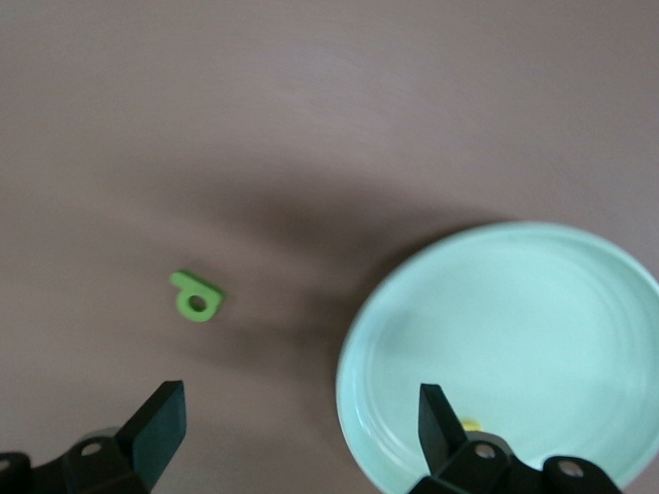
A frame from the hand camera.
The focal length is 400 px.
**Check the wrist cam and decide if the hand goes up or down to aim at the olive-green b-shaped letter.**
Up

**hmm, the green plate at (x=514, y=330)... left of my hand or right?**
Right

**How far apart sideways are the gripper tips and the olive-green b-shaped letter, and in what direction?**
70 millimeters left

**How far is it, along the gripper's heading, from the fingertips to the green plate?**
77 millimeters

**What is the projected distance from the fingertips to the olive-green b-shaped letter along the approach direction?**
78 millimeters

